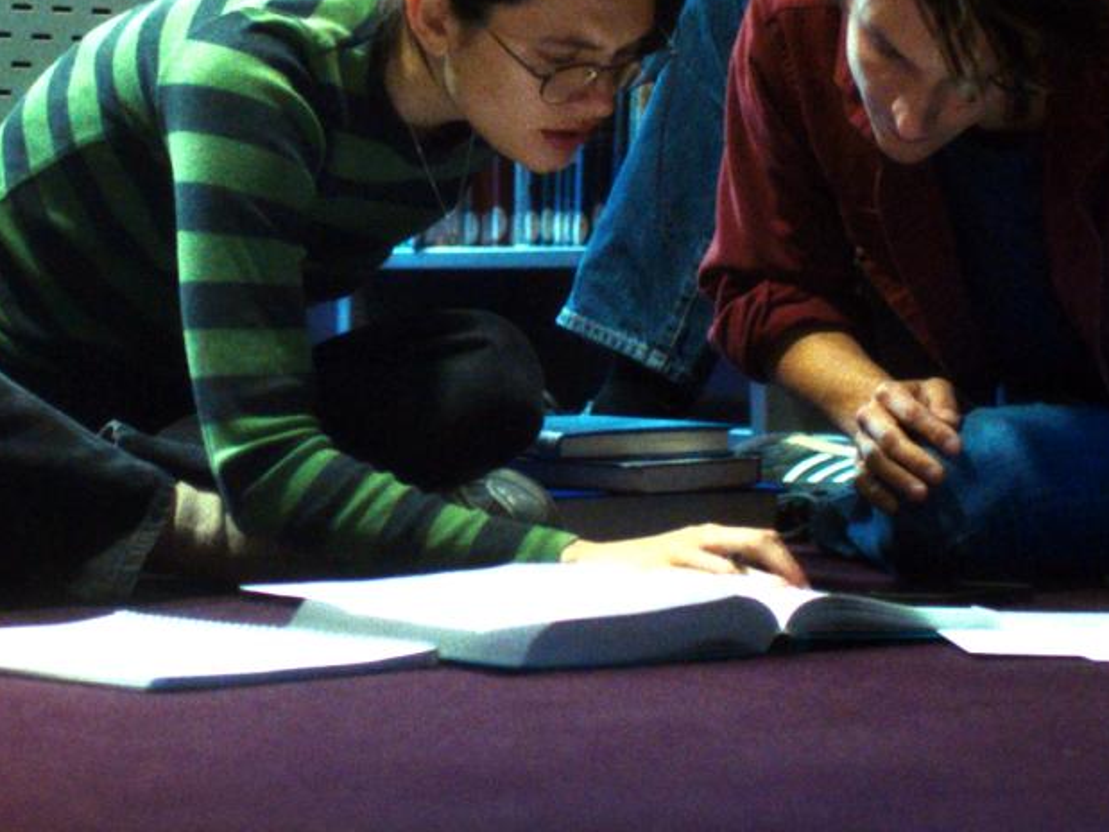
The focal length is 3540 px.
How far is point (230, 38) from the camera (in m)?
2.396
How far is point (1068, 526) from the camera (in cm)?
253.7
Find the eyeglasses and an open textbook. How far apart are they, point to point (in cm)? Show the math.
Eyeglasses: at (575, 74), depth ≈ 242.9 cm
Open textbook: at (599, 612), depth ≈ 202.5 cm
Gap in the image plane ≈ 32.1 cm
Depth gap = 242.9 - 202.5 = 40.4 cm
Straight-line distance = √(gap in the image plane² + depth gap²) = √(32.1² + 40.4²) = 51.6 cm
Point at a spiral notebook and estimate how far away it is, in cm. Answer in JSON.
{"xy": [149, 651], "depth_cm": 202.2}
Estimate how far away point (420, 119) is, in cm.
250.0
